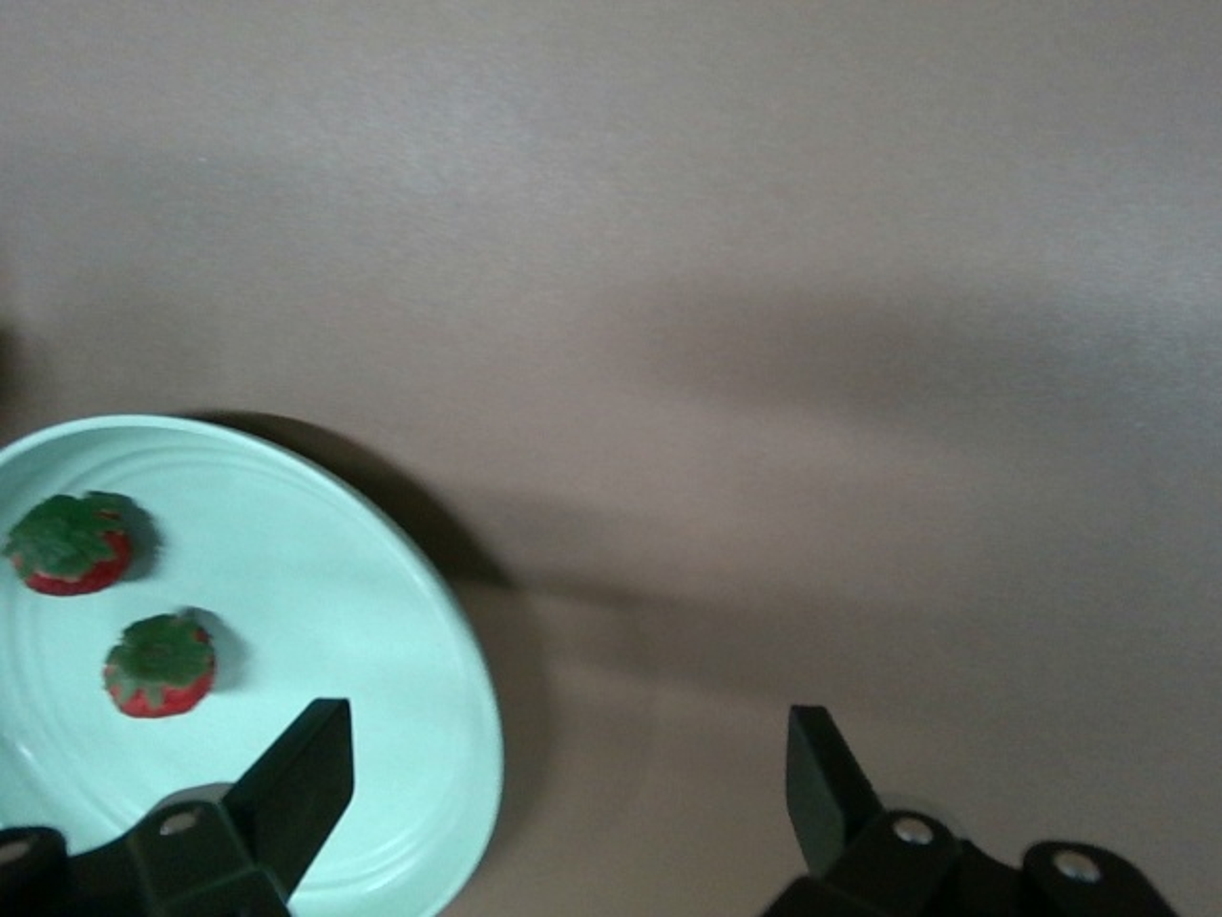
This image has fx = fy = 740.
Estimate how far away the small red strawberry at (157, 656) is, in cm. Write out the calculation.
Real span ~ 3.0 cm
Opposite edges: (151, 618), (167, 714)
Apparent span = sqrt((167 - 151)**2 + (714 - 618)**2) = 97 px
Depth = focal length * real span / apparent span = 740 * 3.0 / 97 = 22.9 cm
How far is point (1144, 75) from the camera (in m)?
0.17
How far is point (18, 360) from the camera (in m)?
0.23
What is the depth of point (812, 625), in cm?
22.4
